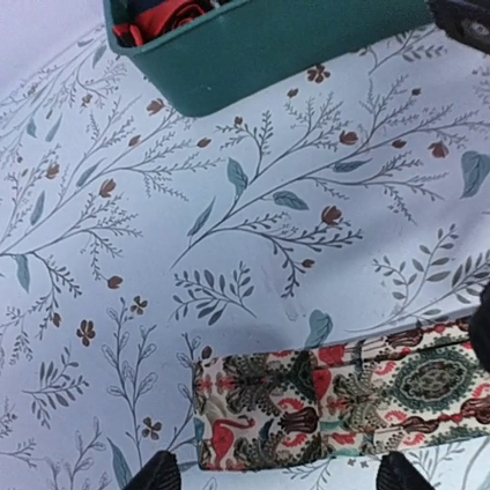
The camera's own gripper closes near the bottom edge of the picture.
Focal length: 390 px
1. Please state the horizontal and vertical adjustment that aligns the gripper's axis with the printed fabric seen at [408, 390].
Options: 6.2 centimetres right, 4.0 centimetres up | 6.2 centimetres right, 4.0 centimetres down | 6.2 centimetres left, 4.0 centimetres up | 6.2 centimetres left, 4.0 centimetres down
6.2 centimetres right, 4.0 centimetres down
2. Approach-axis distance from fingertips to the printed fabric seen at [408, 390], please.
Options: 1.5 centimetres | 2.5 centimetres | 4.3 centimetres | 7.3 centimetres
7.3 centimetres
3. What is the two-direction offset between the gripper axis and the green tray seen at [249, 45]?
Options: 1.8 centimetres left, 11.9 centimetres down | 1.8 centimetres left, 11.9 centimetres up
1.8 centimetres left, 11.9 centimetres up
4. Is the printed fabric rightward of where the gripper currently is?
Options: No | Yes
Yes
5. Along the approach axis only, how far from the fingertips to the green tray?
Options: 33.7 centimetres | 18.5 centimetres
18.5 centimetres
